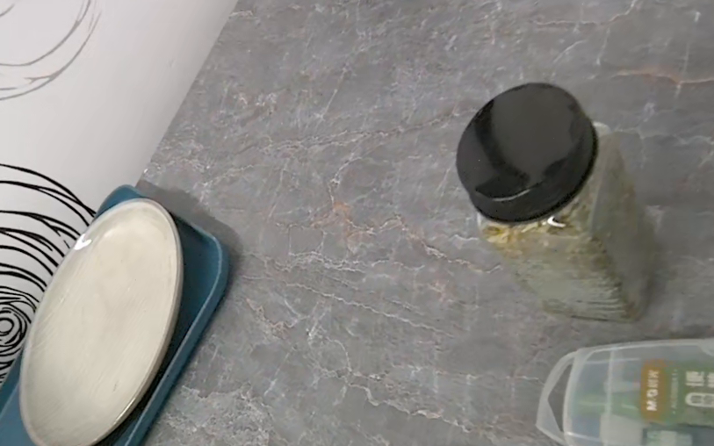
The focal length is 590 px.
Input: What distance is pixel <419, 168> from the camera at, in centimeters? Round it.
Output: About 36 centimeters.
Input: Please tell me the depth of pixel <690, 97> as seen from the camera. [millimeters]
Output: It's roughly 292 millimeters from the lens.
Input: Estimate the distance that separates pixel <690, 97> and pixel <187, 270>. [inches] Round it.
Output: About 13 inches.
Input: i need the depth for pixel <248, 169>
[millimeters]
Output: Close to 464 millimeters.
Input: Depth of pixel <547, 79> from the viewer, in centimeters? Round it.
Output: Roughly 34 centimeters.
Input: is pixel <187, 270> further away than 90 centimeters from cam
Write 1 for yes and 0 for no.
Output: 0
